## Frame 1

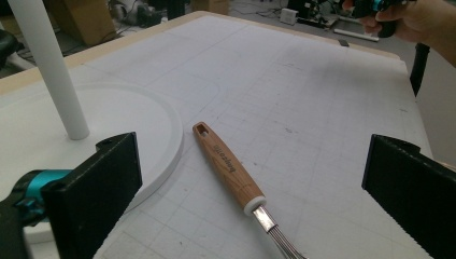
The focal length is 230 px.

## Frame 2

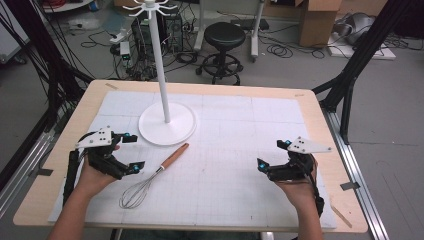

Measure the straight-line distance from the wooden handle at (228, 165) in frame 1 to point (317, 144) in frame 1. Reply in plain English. ~12.3 cm
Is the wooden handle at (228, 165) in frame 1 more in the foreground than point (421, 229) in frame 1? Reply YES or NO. NO
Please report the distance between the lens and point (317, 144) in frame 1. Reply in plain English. I'd estimate 27.2 cm.
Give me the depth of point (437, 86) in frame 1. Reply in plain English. Approximately 187.7 cm.
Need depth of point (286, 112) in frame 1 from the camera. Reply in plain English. Close to 31.7 cm.
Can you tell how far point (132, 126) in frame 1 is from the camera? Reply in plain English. About 25.3 cm from the camera.
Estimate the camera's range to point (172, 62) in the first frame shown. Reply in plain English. Estimated at 40.5 cm.
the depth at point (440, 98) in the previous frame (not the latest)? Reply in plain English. It's 171.8 cm away.
